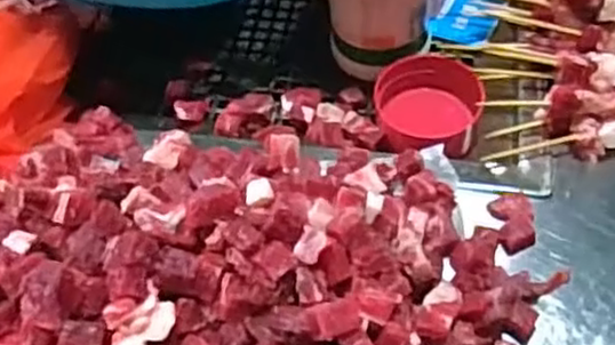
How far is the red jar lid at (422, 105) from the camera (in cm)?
48.6
